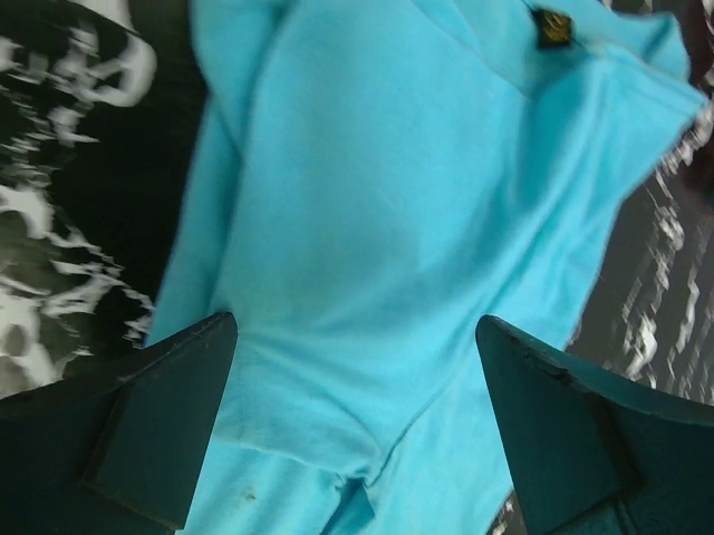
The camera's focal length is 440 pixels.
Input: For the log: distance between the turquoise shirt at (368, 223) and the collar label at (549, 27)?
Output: 11.8 centimeters
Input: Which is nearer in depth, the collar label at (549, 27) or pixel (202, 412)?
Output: pixel (202, 412)
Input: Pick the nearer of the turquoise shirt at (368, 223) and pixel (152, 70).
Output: pixel (152, 70)
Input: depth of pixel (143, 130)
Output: 12.7 centimeters
